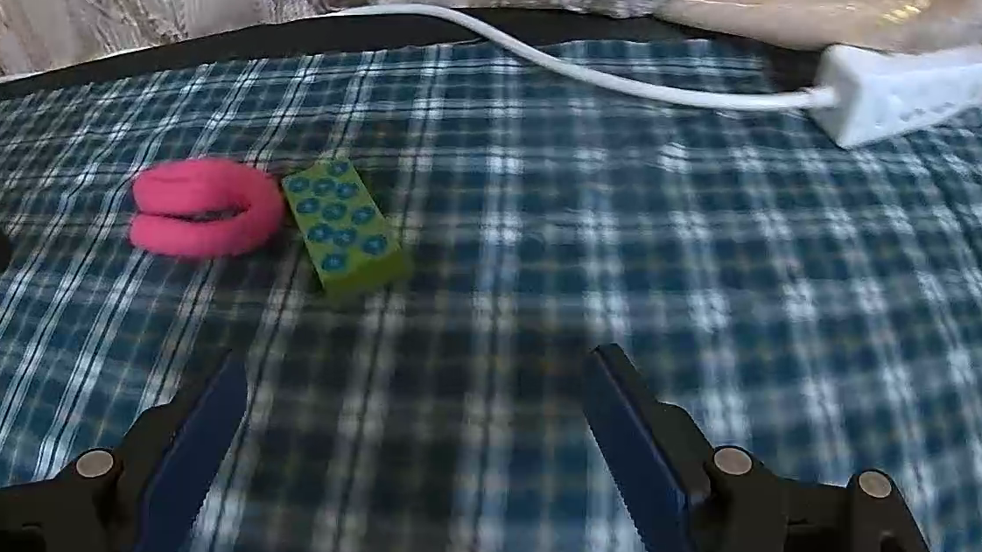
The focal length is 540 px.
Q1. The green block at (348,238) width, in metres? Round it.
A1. 0.03 m

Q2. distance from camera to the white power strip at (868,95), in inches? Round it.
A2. 7 in

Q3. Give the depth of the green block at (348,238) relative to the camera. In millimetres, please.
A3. 193 mm

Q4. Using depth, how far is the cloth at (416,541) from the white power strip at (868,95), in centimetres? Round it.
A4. 27 cm

